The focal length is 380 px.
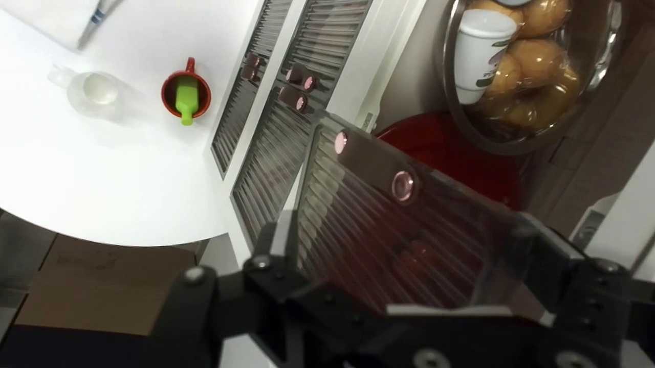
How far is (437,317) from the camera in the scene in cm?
9.7

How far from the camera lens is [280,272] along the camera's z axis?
11.1 centimetres

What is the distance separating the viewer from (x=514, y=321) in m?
0.10

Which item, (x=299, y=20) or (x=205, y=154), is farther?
(x=205, y=154)

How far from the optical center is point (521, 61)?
35.5 cm

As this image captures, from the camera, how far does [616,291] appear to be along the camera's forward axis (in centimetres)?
10.2

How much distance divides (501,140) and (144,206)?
0.78m

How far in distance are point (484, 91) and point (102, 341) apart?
47.51 inches

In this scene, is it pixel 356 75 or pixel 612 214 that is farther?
pixel 356 75

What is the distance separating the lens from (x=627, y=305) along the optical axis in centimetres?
9.2

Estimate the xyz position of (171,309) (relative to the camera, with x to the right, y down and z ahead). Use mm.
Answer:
(-39, 32, 95)

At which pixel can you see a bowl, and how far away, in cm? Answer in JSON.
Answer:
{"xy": [471, 160], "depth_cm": 41.9}

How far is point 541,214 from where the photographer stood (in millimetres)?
478

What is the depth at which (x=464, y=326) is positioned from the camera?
9.3 cm

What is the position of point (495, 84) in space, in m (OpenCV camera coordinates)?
(0.156, -0.093, 0.348)

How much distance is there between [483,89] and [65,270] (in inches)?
58.27

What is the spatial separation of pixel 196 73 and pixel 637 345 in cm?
83.8

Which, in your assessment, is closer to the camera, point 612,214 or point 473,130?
point 612,214
